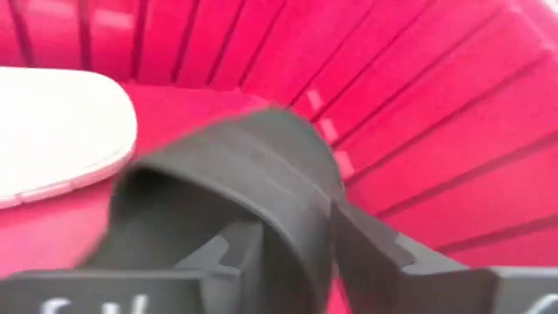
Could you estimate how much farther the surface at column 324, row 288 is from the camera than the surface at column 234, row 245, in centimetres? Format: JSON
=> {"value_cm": 2.7}
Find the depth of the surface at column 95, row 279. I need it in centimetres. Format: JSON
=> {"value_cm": 3.4}
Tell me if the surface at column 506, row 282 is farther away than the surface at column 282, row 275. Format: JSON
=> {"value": false}
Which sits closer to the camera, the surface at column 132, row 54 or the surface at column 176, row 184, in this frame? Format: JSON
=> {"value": "surface at column 176, row 184"}
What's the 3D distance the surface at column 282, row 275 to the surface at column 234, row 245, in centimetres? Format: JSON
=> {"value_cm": 3.3}
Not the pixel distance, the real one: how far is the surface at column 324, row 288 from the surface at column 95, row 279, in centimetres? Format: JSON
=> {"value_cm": 7.7}
